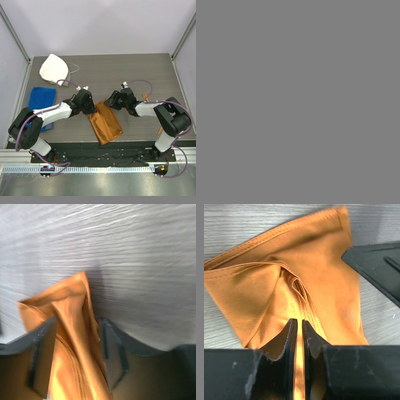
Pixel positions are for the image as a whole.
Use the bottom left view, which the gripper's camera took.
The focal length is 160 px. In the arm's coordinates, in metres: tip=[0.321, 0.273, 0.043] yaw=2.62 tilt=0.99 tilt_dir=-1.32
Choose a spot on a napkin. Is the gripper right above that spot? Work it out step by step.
Napkin: at (72, 310)
Where the gripper would land: (91, 317)
Offset right in the picture: about -0.015 m
Offset up in the picture: about 0.005 m
Picture right, in the arm's axes = (cos(yaw), sin(yaw)) = (cos(2.62), sin(2.62)) = (-0.867, 0.498)
Picture up, in the arm's axes = (-sin(yaw), cos(yaw)) = (-0.498, -0.867)
Move = offset right * picture right + offset up * picture up = -0.015 * (-0.867, 0.498) + 0.005 * (-0.498, -0.867) = (0.011, -0.012) m
New position = tip + move = (0.321, 0.273) + (0.011, -0.012) = (0.332, 0.261) m
Distance to move = sqrt(0.011^2 + (-0.012)^2) = 0.016 m
Lined up (within 0.02 m)? 0.016 < 0.02, so yes
